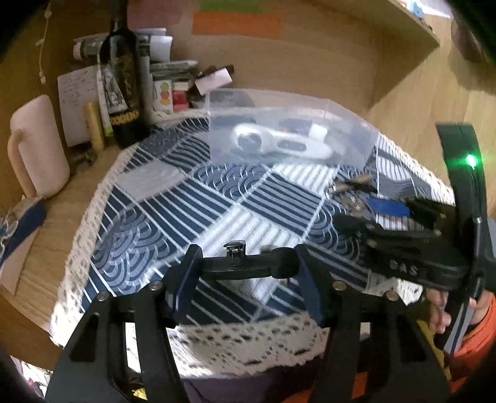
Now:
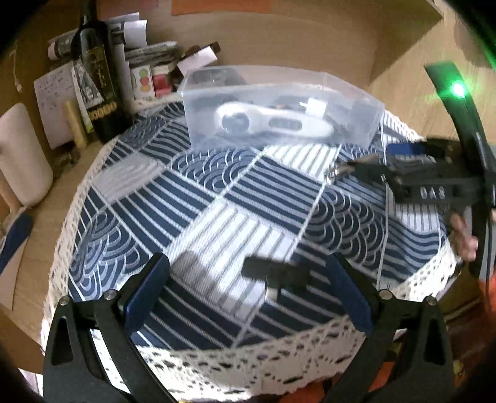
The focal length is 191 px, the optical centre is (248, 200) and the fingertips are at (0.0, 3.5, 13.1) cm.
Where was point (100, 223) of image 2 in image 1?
[128, 217]
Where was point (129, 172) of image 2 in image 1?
[152, 176]
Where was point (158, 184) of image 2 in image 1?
[182, 190]
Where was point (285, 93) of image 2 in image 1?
[292, 117]
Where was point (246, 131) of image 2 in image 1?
[258, 150]
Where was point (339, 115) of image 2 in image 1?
[338, 138]
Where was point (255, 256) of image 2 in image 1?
[268, 251]
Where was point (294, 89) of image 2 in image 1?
[300, 113]
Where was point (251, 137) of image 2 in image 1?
[262, 155]
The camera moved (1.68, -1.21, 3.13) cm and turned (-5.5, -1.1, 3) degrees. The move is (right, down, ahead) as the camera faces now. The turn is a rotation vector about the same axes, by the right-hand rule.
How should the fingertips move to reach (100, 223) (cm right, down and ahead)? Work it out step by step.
Match in image 1: (128, 217)
Lens distortion: too large to triangulate
Depth ≈ 13.1 cm
Right of the camera ≈ -13.2 cm
Down from the camera ≈ 2.1 cm
From the fingertips = (right, down, depth) - fingertips = (-13.2, 2.1, 13.1) - (0.0, 3.5, 13.1) = (-13.2, -1.4, 0.0) cm
Is that point where the fingertips would close? no
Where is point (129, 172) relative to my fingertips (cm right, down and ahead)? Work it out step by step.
Match in image 1: (152, 176)
Lens distortion: too large to triangulate
Depth ≈ 17.9 cm
Right of the camera ≈ -13.2 cm
Down from the camera ≈ -3.1 cm
From the fingertips = (right, down, depth) - fingertips = (-13.2, -3.1, 17.9) - (0.0, 3.5, 13.1) = (-13.2, -6.6, 4.8) cm
Is that point where the fingertips would close? no
